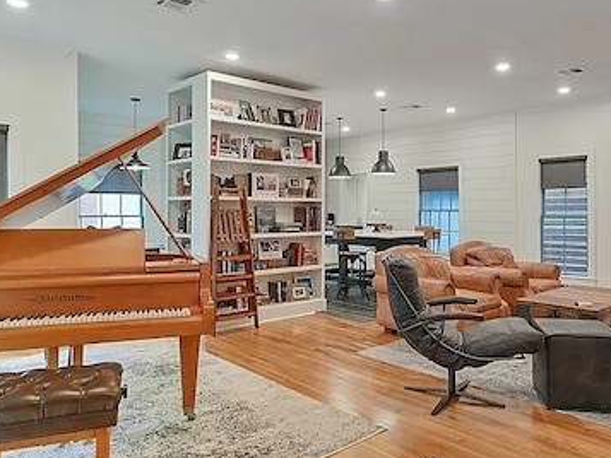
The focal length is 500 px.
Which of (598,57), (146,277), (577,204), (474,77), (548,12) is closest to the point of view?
(146,277)

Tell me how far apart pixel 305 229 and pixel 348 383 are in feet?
9.98

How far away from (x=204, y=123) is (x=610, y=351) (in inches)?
173

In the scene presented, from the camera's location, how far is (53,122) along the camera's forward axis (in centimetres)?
505

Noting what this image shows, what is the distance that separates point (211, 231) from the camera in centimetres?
536

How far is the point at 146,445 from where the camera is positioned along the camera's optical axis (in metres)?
2.76

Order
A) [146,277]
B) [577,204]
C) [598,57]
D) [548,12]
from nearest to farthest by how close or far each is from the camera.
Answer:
1. [146,277]
2. [548,12]
3. [598,57]
4. [577,204]

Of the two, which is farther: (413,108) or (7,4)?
(413,108)

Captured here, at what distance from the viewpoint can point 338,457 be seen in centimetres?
256

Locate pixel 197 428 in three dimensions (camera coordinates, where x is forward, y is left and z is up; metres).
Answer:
(2.96, 0.61, -1.16)

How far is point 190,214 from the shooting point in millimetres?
6021

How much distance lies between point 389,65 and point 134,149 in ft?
11.4

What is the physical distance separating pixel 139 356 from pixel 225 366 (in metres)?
0.82

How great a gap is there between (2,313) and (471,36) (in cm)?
411

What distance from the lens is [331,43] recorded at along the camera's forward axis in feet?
15.4

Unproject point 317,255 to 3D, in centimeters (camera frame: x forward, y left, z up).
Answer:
(651, -18, -34)

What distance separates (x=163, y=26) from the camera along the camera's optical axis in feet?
14.3

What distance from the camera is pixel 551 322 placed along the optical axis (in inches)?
130

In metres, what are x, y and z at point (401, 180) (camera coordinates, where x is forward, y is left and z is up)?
(9.66, -1.91, 0.96)

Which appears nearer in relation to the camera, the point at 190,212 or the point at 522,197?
the point at 190,212

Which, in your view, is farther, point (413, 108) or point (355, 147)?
point (355, 147)

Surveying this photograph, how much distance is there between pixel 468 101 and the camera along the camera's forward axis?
280 inches

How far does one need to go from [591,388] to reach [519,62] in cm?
357
